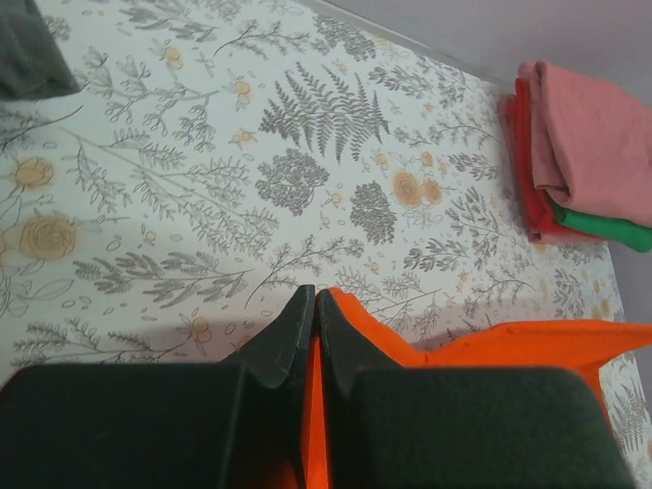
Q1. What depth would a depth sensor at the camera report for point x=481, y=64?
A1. Looks like 22.5 inches.

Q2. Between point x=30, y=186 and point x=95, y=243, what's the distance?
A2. About 1.9 inches, straight-line.

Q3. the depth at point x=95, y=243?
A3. 9.5 inches from the camera.

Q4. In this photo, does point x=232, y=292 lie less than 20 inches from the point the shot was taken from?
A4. Yes.

